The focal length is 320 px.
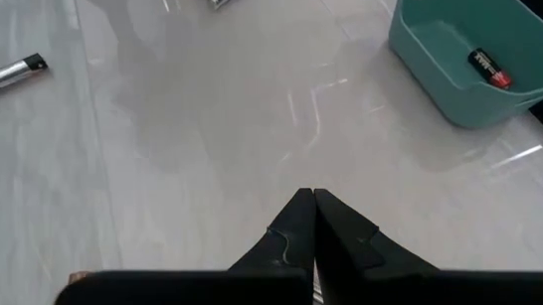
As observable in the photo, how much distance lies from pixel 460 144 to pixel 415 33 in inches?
5.44

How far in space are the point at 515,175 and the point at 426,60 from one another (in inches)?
4.75

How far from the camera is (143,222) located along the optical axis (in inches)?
8.77

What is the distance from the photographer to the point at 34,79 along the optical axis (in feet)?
0.92

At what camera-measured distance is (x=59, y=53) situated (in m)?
0.30

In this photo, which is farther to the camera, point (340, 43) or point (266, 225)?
point (340, 43)

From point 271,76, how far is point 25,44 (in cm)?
23.1

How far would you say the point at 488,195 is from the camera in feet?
0.81

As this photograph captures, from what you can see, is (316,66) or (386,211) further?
(316,66)

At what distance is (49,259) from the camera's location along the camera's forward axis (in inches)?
8.15

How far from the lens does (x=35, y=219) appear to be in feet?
0.72

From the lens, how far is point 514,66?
0.29 m

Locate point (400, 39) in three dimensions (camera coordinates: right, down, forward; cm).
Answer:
(12.3, -10.8, 30.2)

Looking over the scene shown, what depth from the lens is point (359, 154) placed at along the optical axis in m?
0.26

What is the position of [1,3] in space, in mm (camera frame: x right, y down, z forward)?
(-271, -150, 327)

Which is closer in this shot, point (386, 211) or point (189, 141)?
point (386, 211)

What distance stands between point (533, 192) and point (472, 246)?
0.261 feet
